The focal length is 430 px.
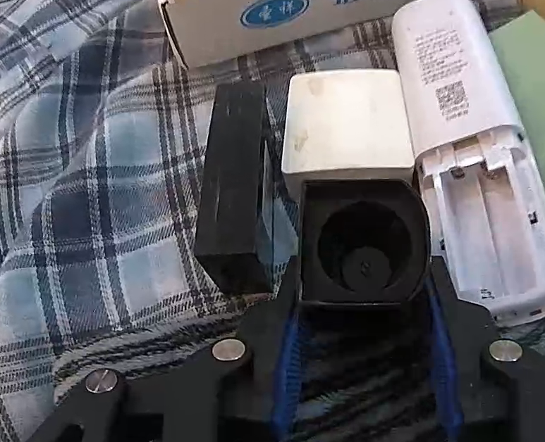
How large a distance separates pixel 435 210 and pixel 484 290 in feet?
0.106

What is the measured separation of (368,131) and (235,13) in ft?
0.263

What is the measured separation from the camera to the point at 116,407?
7.0 cm

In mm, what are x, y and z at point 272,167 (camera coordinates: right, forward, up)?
(0, 154, 19)

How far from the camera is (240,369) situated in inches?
3.14

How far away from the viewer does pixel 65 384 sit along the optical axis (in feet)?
0.400

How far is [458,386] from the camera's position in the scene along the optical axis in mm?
70

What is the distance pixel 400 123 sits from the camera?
14.6cm

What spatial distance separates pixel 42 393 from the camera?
0.409ft

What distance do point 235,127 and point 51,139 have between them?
0.348ft

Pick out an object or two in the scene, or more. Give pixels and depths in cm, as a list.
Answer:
- black bar [233, 185]: 13.1 cm
- plaid cloth [15, 118]: 18.3 cm
- small black cube-shaped adapter [364, 243]: 11.0 cm
- white charger [346, 122]: 15.0 cm

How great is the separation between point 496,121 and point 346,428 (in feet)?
0.335

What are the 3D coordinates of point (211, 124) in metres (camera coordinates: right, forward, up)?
(-0.021, 0.143, 0.032)

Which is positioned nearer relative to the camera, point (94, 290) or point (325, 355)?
point (325, 355)

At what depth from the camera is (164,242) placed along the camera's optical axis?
16.3 cm

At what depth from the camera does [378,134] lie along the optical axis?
0.145m

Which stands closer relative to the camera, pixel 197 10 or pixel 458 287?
pixel 458 287

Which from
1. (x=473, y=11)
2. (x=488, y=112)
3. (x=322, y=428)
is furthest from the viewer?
(x=473, y=11)
